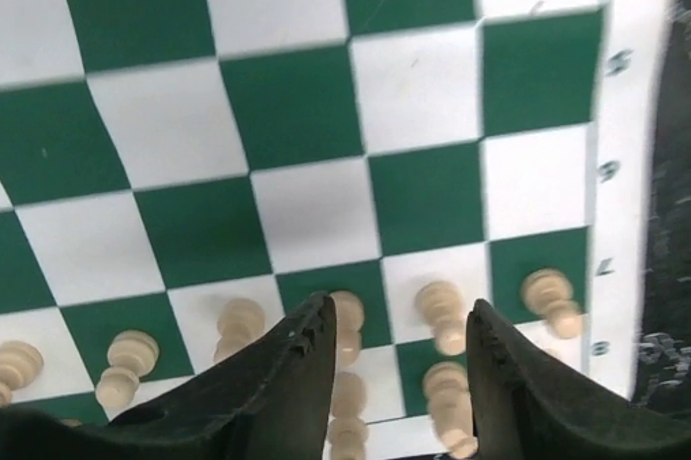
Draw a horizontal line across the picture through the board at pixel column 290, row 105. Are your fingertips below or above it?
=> below
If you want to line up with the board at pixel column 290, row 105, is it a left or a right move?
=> left
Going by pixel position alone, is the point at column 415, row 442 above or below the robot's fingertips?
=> below
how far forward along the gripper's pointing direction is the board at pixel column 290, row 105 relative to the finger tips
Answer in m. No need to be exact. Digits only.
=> 0.06
